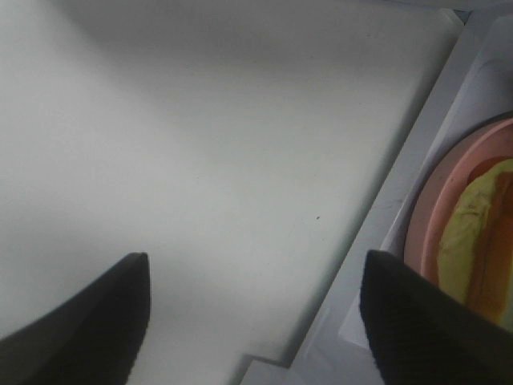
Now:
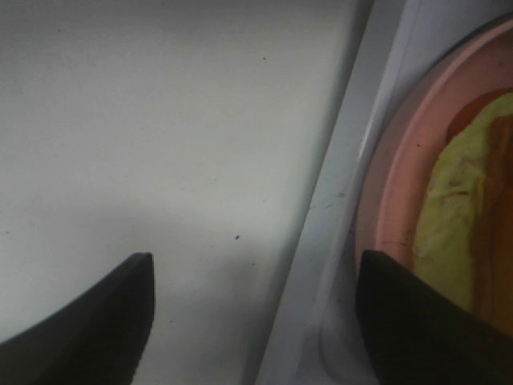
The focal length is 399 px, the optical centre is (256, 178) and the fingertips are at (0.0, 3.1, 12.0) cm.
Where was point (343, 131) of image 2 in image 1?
[404, 160]
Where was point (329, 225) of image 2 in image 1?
[387, 219]
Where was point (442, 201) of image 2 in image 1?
[462, 216]
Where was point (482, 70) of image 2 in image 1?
[498, 142]
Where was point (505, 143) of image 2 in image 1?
[505, 187]
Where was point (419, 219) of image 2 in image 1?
[447, 225]
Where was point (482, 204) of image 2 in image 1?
[485, 223]
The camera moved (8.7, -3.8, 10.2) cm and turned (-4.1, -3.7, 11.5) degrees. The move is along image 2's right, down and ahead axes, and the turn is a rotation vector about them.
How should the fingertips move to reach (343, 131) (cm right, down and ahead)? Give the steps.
Match in image 1: (404, 160)
Lens distortion: small
Corrected for the turn = (404, 160) rotated by (4.1, 3.7, -11.5) degrees = (426, 98)
Parallax in x = 426 - 343 = 83 px
Pixels from centre = 426 - 256 = 170 px
Depth = (focal length × move right - pixels from centre × move ahead) / parallax = (399 × 8.7 - 170 × 10.2) / 83 = (3471.3 - 1734) / 83 = 1737.3 / 83 = 20.9 cm
Right of the camera = (x - centre x) × depth / focal length = (343 - 256) × 20.9 / 399 = 4.6 cm
Down from the camera = (y - centre y) × depth / focal length = (131 - 178) × 20.9 / 399 = -2.5 cm
From the fingertips = (right, down, depth) - fingertips = (4.6, -2.5, 20.9) - (0.0, 3.1, 12.0) = (4.6, -5.6, 8.9) cm
If I closed now, would that point be between the fingertips? no
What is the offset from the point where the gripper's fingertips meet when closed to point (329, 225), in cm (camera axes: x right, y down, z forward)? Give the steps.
Match in image 1: (387, 219)
Lens distortion: small
Corrected for the turn = (387, 219) rotated by (4.1, 3.7, -11.5) degrees = (419, 161)
Parallax in x = 419 - 329 = 90 px
Pixels from centre = 419 - 256 = 163 px
Depth = (focal length × move right - pixels from centre × move ahead) / parallax = (399 × 8.7 - 163 × 10.2) / 90 = (3471.3 - 1662.6) / 90 = 1808.7 / 90 = 20.1 cm
Right of the camera = (x - centre x) × depth / focal length = (329 - 256) × 20.1 / 399 = 3.7 cm
Down from the camera = (y - centre y) × depth / focal length = (225 - 178) × 20.1 / 399 = 2.4 cm
From the fingertips = (right, down, depth) - fingertips = (3.7, 2.4, 20.1) - (0.0, 3.1, 12.0) = (3.7, -0.7, 8.1) cm
If I closed now, would that point be between the fingertips? no
